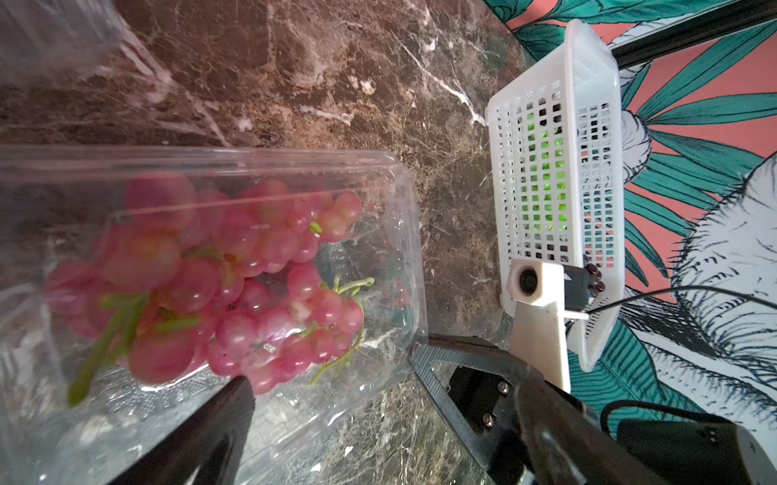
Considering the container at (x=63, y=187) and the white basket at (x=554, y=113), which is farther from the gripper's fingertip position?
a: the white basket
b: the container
a
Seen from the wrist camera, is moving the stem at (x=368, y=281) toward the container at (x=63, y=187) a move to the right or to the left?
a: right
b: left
b
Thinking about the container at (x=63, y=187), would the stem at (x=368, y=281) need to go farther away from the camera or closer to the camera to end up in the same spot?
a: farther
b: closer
b
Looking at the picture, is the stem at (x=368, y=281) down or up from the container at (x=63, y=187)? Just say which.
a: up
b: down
b
